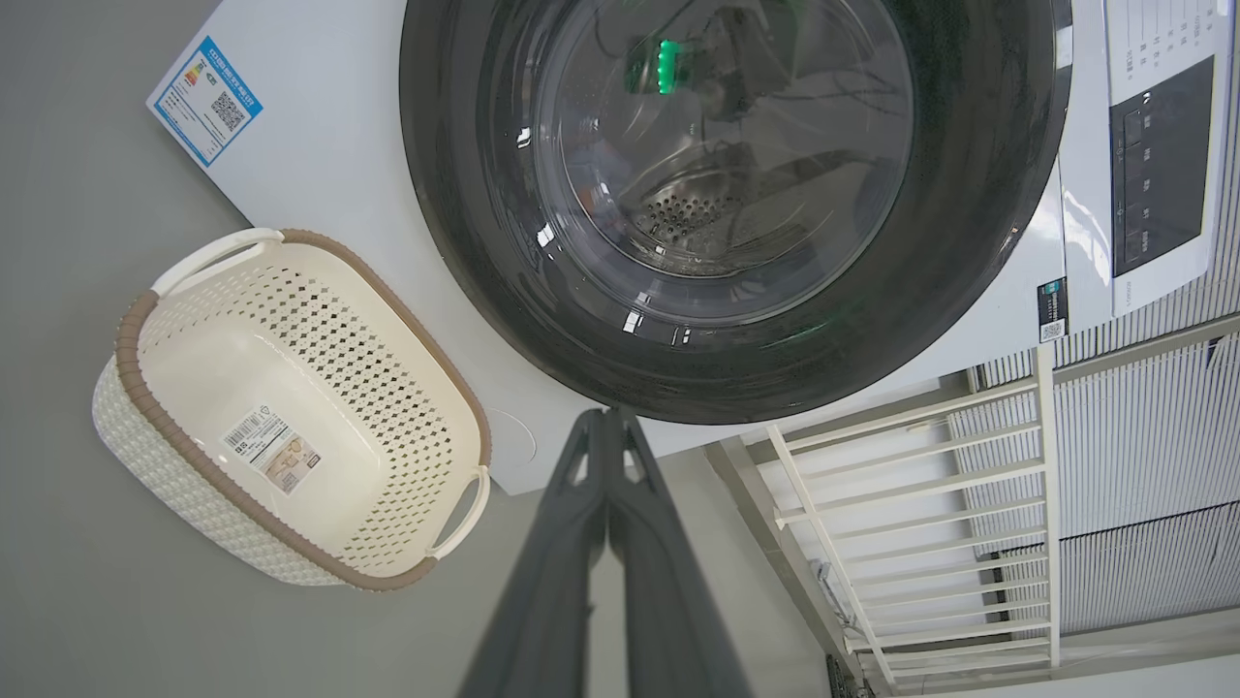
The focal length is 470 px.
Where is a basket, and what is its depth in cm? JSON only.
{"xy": [291, 420], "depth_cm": 45.0}
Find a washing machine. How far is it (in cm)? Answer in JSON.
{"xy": [717, 211], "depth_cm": 41.1}
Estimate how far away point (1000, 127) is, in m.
0.29
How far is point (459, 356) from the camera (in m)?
0.52
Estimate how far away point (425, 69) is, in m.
0.33
